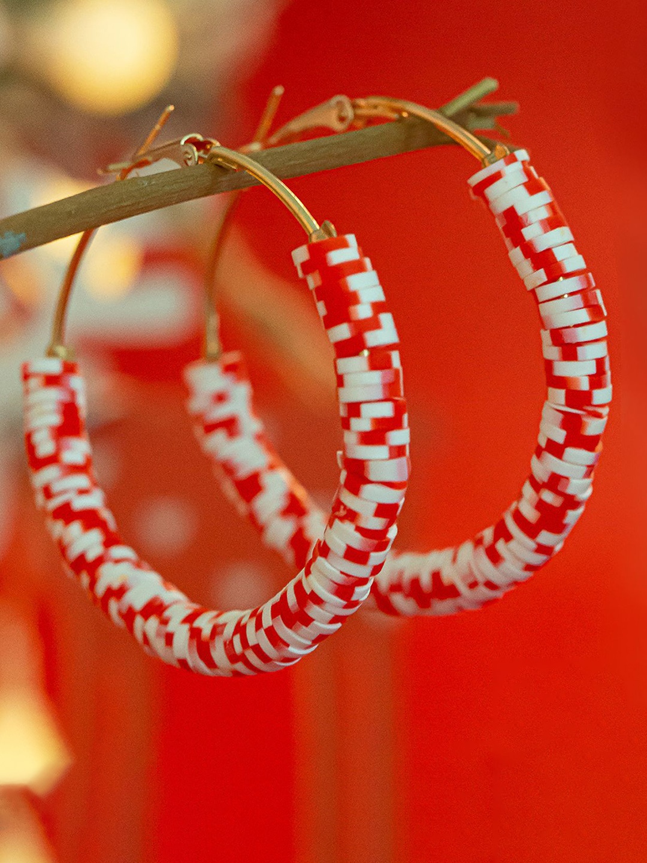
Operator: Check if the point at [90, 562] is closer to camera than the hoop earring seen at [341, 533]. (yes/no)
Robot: no
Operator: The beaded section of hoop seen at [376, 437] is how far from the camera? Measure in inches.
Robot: about 4.6 inches
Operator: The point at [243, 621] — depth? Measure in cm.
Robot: about 12.8 centimeters
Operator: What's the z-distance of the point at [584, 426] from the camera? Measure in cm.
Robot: about 12.4 centimeters
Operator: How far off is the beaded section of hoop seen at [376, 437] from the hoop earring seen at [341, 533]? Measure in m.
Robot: about 0.010 meters
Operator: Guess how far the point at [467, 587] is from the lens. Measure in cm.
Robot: about 13.6 centimeters
